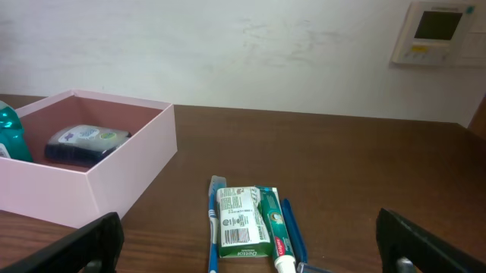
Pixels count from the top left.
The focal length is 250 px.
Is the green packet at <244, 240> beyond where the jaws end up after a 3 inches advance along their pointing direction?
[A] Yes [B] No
[A]

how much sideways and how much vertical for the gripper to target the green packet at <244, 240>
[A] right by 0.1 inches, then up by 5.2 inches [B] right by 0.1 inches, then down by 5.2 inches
[B]

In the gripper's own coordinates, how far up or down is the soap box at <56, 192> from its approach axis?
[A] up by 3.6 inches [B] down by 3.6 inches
[B]

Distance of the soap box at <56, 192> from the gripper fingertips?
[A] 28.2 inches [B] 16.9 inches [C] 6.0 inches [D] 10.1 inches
[D]

